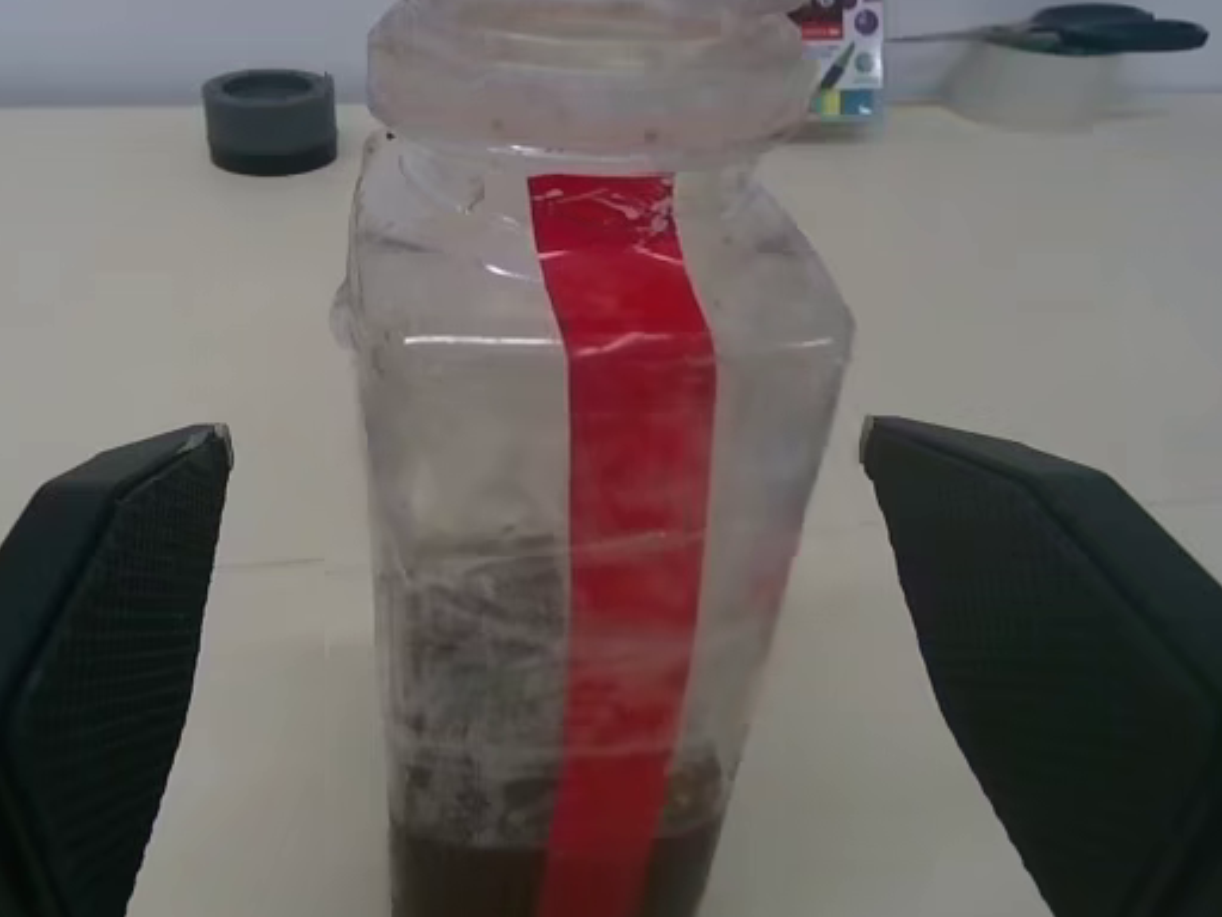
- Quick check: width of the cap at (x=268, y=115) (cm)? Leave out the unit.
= 6.1
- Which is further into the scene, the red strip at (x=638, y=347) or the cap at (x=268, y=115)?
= cap
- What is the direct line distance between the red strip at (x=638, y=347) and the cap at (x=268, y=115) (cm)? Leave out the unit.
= 38.8
